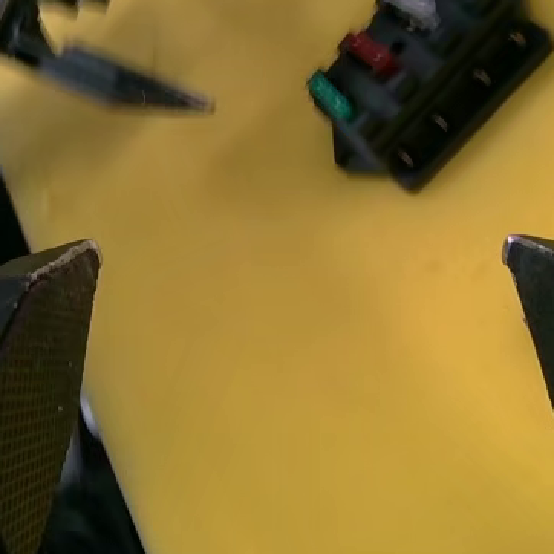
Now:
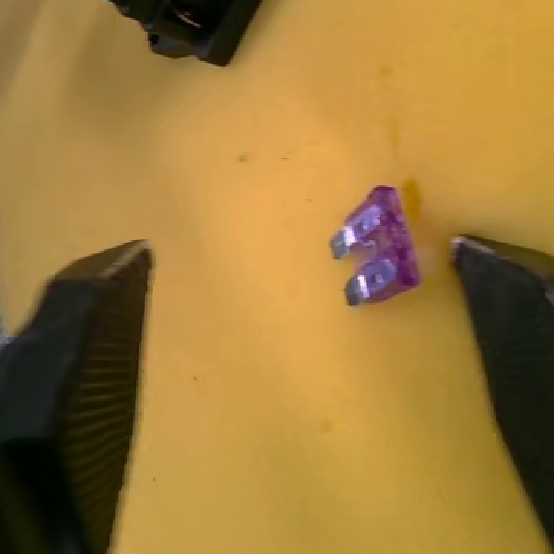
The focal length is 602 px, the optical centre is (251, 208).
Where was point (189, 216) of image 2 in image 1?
[370, 304]
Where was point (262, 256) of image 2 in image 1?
[456, 343]
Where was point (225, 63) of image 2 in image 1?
[415, 194]
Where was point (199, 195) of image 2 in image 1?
[383, 289]
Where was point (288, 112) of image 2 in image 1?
[483, 240]
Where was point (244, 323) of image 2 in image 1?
[436, 393]
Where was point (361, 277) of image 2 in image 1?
out of view
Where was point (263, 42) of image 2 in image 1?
[456, 185]
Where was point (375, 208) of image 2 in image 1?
out of view
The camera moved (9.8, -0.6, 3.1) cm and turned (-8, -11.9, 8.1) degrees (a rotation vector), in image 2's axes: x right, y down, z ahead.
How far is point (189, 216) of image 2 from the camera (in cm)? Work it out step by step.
Same point in image 1: (370, 304)
Lens distortion: small
Without the rotation = (370, 304) rotated by (8, 11.9, -8.1) degrees = (513, 195)
Parallax in x = 513 − 189 = 324 px
Pixels from centre = 513 − 251 = 262 px
Depth = (focal length × move right − pixels from centre × move ahead) ÷ parallax = (602 × 9.8 − 262 × 3.1) ÷ 324 = (5899.6 − 812.2) ÷ 324 = 5087.4 ÷ 324 = 15.7 cm
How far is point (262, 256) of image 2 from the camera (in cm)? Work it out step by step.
Same point in image 1: (456, 343)
Lens distortion: small
Without the rotation = (456, 343) rotated by (8, 11.9, -8.1) degrees = (616, 224)
Parallax in x = 616 − 262 = 354 px
Pixels from centre = 616 − 251 = 365 px
Depth = (focal length × move right − pixels from centre × move ahead) ÷ parallax = (602 × 9.8 − 365 × 3.1) ÷ 354 = (5899.6 − 1131.5) ÷ 354 = 4768.1 ÷ 354 = 13.5 cm
